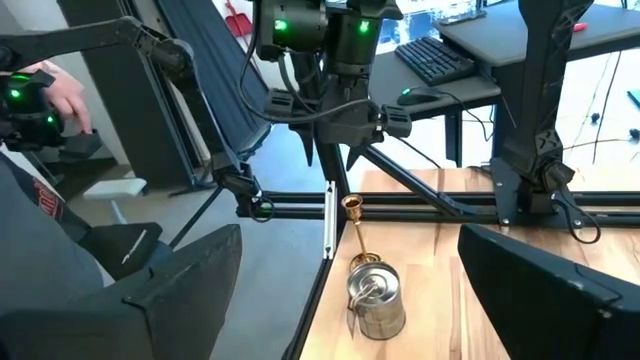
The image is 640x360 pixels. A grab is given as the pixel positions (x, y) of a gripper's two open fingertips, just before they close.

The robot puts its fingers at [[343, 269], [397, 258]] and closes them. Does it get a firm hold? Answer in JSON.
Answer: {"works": false, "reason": "misses"}

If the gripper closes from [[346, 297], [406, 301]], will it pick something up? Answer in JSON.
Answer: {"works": true}

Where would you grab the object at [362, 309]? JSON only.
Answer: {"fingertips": [[346, 302], [406, 288]]}

